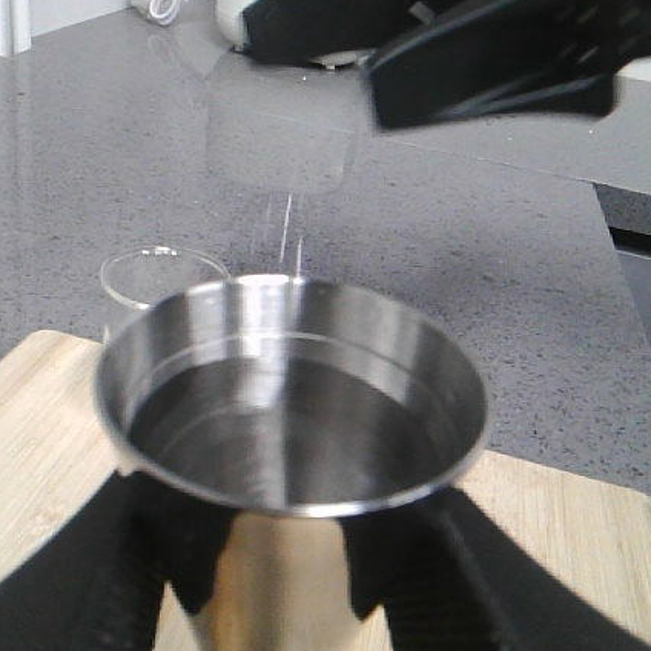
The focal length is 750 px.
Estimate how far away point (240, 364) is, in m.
0.114
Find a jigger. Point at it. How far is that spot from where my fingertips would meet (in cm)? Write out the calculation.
Where the fingertips would meet: pixel (279, 496), depth ≈ 11.6 cm
Jigger: pixel (286, 415), depth ≈ 11.6 cm
Forward = object depth - fingertip depth = 11.6 - 11.6 = 0.0 cm
Right of the fingertips ≈ 0.1 cm
Down from the fingertips ≈ -1.2 cm
Distance = sqrt(forward^2 + right^2 + down^2) = sqrt(0.0^2 + 0.1^2 + (-1.2)^2) = 1.2 cm
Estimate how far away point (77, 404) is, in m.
0.312
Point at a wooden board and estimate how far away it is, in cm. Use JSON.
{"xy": [9, 464], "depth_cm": 27.7}
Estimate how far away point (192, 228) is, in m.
0.514
